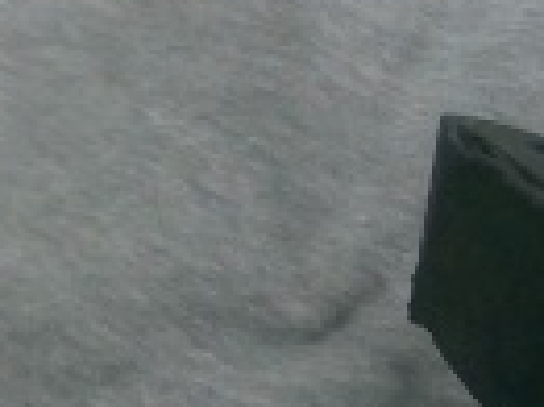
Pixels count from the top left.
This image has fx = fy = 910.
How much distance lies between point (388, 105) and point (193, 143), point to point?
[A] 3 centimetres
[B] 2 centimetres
A
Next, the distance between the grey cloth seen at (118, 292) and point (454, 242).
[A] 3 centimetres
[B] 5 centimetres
B
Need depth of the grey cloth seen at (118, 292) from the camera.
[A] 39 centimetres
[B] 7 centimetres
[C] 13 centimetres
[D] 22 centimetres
C
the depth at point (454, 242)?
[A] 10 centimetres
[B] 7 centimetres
A
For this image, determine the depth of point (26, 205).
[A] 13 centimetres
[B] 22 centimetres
A
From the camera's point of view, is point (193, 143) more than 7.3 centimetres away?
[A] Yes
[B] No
A
